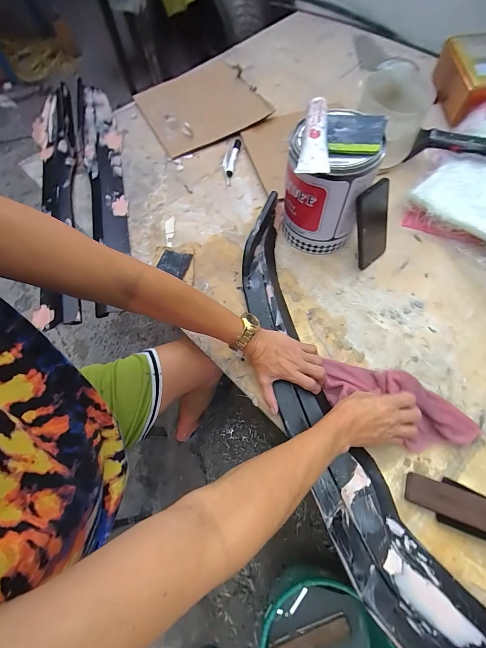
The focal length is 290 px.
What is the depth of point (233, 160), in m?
0.78
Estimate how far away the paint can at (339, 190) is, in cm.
58.6
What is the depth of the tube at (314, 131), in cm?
47.4
